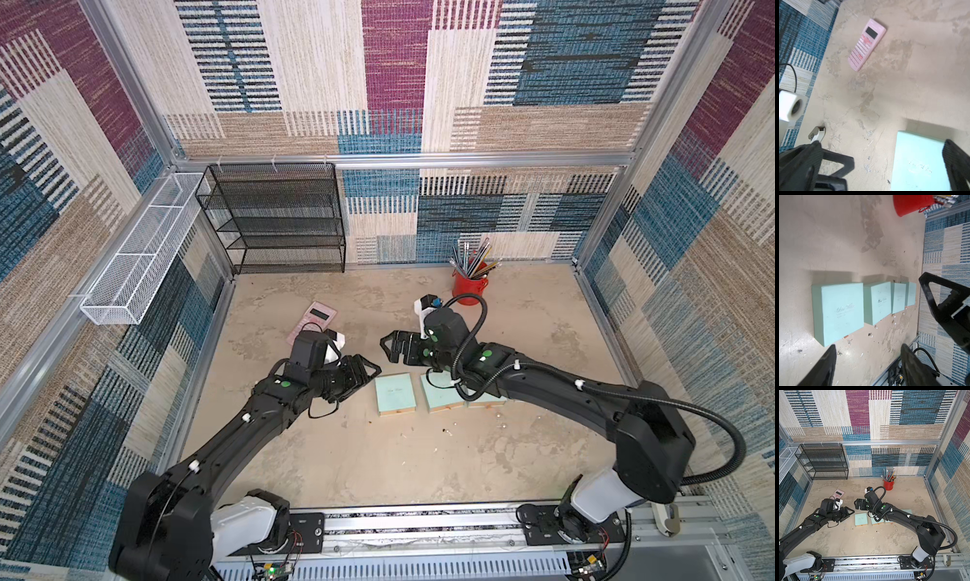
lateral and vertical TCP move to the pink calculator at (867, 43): left 47 millimeters, up 5 millimeters
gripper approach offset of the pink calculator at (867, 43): 340 millimeters
